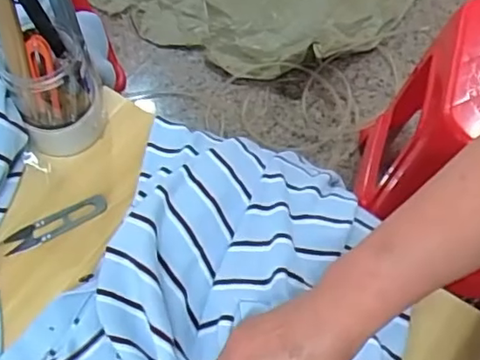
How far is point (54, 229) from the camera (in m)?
0.559
